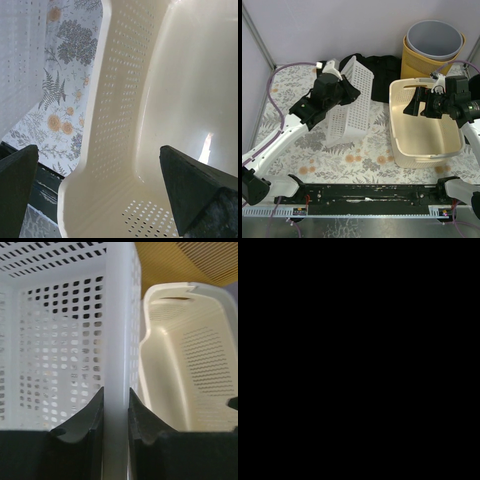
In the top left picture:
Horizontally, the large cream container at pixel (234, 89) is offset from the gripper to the right.
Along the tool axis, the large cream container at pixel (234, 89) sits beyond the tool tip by 15 centimetres.
